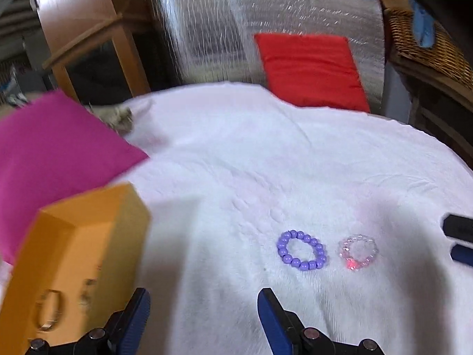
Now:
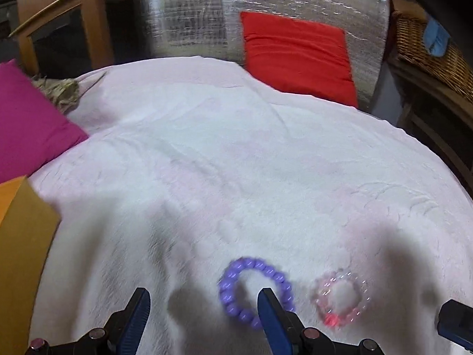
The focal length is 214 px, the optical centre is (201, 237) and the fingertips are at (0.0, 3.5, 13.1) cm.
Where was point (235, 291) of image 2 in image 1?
[287, 250]
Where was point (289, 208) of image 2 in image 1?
[316, 198]
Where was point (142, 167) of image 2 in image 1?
[210, 178]
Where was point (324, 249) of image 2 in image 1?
[343, 222]
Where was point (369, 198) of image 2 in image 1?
[373, 186]
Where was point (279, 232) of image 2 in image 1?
[311, 214]
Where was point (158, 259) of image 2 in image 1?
[235, 234]
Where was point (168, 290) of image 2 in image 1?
[244, 251]
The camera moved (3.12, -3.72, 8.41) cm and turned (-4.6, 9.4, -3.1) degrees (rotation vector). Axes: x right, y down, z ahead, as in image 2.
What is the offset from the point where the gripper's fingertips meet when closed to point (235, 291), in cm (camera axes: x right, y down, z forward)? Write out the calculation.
In image 1: (287, 250)
Lens distortion: small
With the camera's turn undone = (287, 250) rotated by (4.6, -9.4, 3.1) degrees = (248, 236)
Parallax in y = 236 - 291 = -55 px
Pixels from centre = 236 - 237 = -1 px
Depth = (focal length * move down - pixels from centre * move ahead) / parallax = (214 * (-3.72) - (-1) * 8.41) / (-55) = (-796.08 - (-8.41)) / (-55) = -787.67 / (-55) = 14.3 cm
Right of the camera ≈ 2.3 cm
Down from the camera ≈ 3.8 cm
From the fingertips = (right, down, depth) - fingertips = (2.3, 3.8, 14.3) - (0.0, 3.5, 13.1) = (2.3, 0.3, 1.2) cm
Would the fingertips close on that exact spot? maybe
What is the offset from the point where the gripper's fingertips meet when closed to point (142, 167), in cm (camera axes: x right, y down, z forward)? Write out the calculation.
In image 1: (210, 178)
Lens distortion: too large to triangulate
Estimated depth ≈ 22.1 cm
Right of the camera ≈ -6.5 cm
Down from the camera ≈ -7.7 cm
From the fingertips = (right, down, depth) - fingertips = (-6.5, -7.7, 22.1) - (0.0, 3.5, 13.1) = (-6.5, -11.2, 9.0) cm
Would the fingertips close on that exact spot? no
